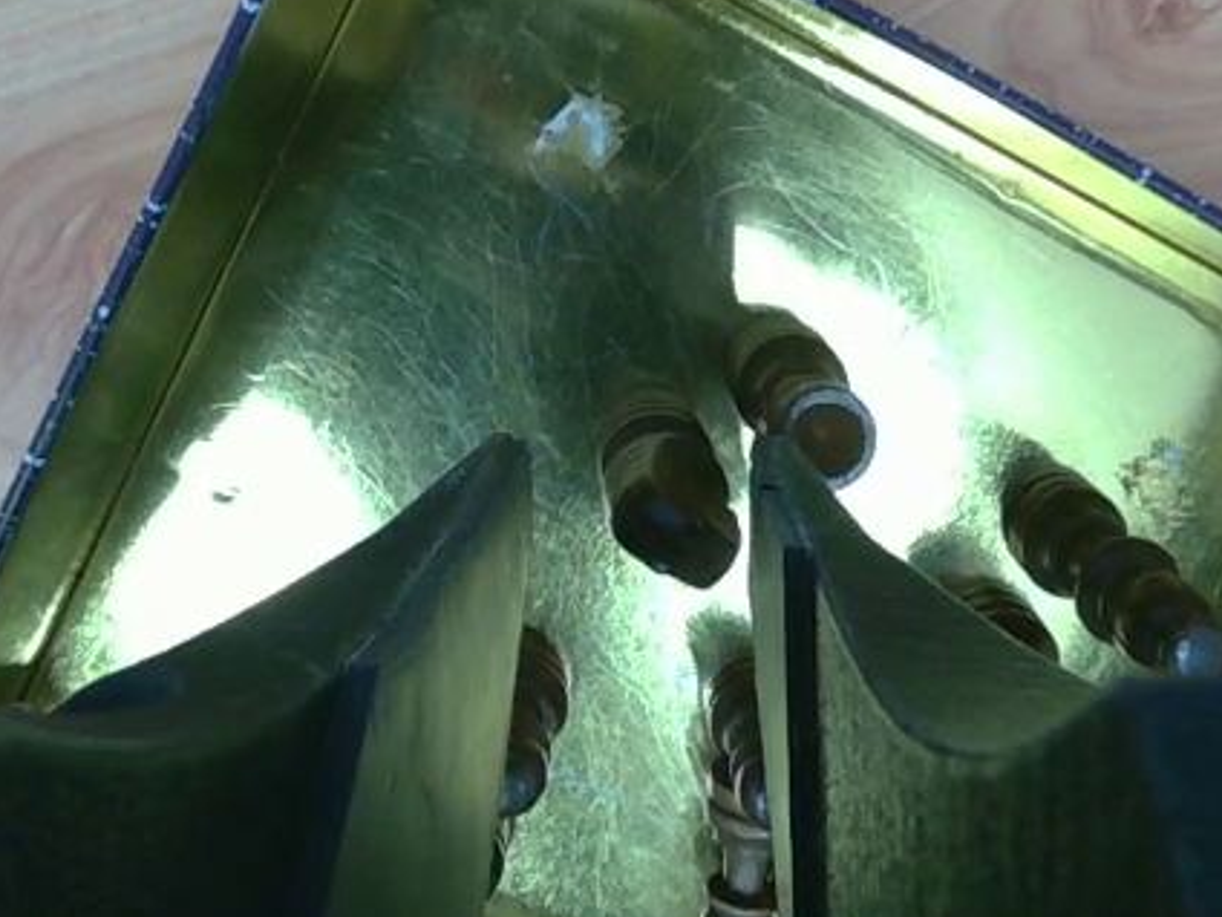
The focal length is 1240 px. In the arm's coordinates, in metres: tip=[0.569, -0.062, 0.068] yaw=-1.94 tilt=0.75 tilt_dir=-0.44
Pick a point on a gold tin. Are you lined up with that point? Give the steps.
Gold tin: pixel (566, 136)
Going straight down, the gripper lands at: (633, 441)
Gap right in the picture ≈ -0.009 m
Gap up in the picture ≈ 0.039 m
Picture right, in the arm's axes = (cos(yaw), sin(yaw)) = (cos(-1.94), sin(-1.94)) = (-0.361, -0.933)
Picture up, in the arm's axes = (-sin(yaw), cos(yaw)) = (0.933, -0.361)
Move = gap right × picture right + gap up × picture up = -0.009 × (-0.361, -0.933) + 0.039 × (0.933, -0.361) = (0.040, -0.006) m
New position = tip + move = (0.569, -0.062) + (0.040, -0.006) = (0.609, -0.068) m
Length of the move = √(0.040² + (-0.006)²) = 0.040 m
Lined up (within 0.02 m)? 0.040 ≥ 0.02, so no
